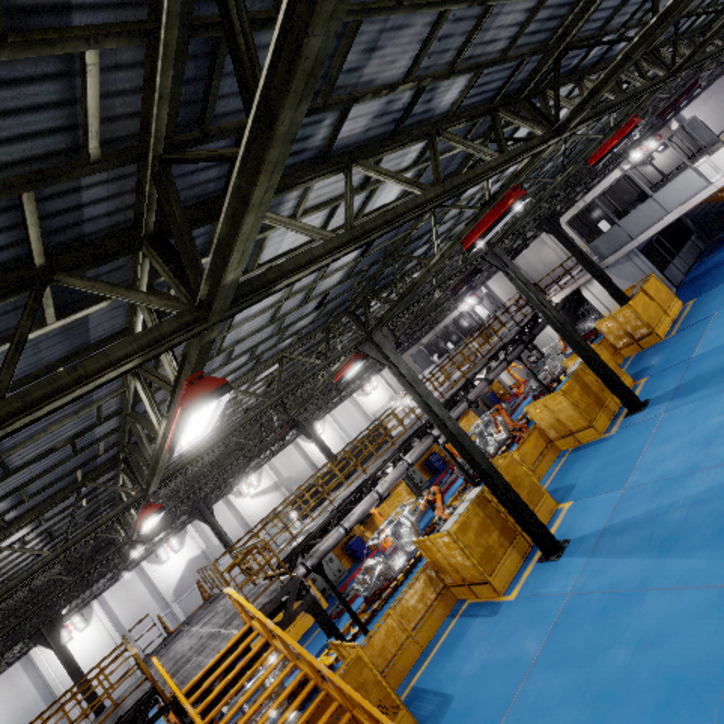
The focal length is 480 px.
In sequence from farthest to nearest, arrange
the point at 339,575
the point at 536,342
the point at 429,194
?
the point at 536,342 > the point at 339,575 > the point at 429,194

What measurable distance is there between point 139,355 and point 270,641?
1026cm

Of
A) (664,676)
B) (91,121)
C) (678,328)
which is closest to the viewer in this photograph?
(91,121)

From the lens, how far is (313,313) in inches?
487

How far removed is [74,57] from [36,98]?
0.33 metres

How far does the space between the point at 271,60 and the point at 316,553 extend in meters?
17.2

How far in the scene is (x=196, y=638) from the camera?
1564 cm

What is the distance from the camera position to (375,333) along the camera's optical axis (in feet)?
48.2

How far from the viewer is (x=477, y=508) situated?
15167 mm

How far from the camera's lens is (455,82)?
21.6 ft

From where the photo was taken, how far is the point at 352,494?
1950 centimetres

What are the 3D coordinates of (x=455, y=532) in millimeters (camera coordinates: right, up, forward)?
(2647, -4908, 14458)

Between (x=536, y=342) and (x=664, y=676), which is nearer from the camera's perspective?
(x=664, y=676)

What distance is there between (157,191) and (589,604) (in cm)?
1224

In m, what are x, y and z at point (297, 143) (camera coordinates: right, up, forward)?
(-0.71, 2.35, 5.04)

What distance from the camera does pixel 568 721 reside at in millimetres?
9135

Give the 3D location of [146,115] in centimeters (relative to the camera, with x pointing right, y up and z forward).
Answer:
(-154, 177, 326)

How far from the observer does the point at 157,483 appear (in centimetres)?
964

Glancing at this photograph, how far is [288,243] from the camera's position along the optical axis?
23.5ft

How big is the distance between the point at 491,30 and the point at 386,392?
4661 cm

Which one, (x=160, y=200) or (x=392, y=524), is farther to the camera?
(x=392, y=524)

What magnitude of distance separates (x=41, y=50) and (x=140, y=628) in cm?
4012

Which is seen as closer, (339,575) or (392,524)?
(392,524)
